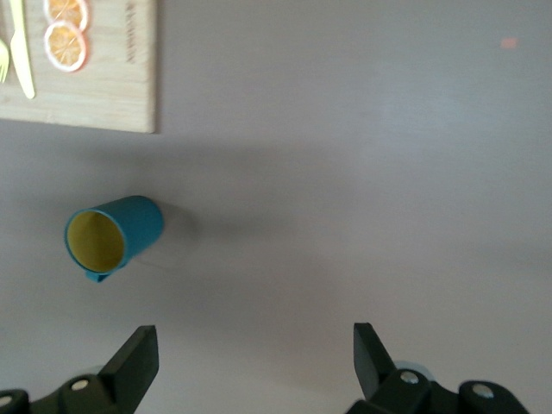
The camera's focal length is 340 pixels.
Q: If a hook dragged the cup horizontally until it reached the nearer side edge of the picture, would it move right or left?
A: left
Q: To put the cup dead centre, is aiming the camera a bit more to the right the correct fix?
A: no
